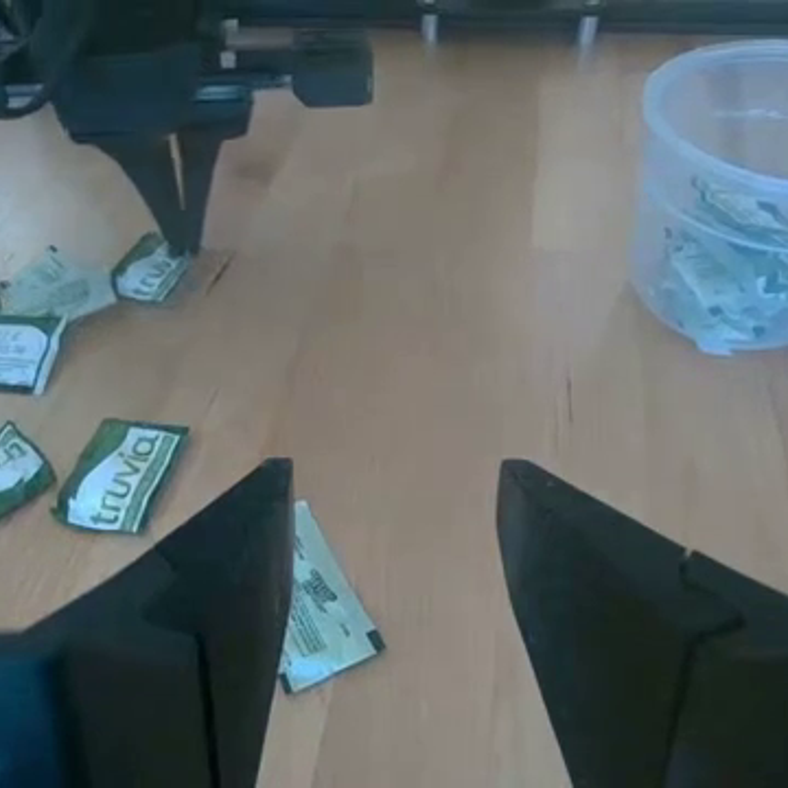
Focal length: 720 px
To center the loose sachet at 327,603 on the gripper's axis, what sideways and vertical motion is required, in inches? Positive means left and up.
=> 0.4, -3.5
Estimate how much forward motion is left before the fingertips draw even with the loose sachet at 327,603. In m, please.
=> 0.095
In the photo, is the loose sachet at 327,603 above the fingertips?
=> no
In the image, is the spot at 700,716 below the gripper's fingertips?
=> yes
